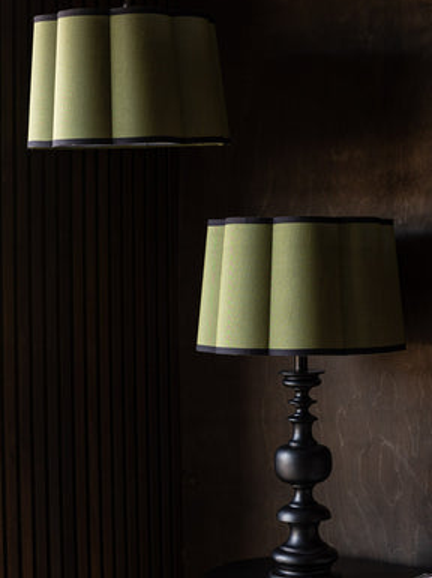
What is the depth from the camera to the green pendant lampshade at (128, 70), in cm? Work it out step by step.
Opposite edges: (30, 78), (222, 79)
Physical size across the view ≈ 35.5 cm
Apparent size = sqrt((222 - 30)^2 + (79 - 78)^2) = 192 px
Focal length ≈ 1770 px
Distance from the camera = focal length * physical size / apparent size = 1770 * 35.5 / 192 = 327.3 cm
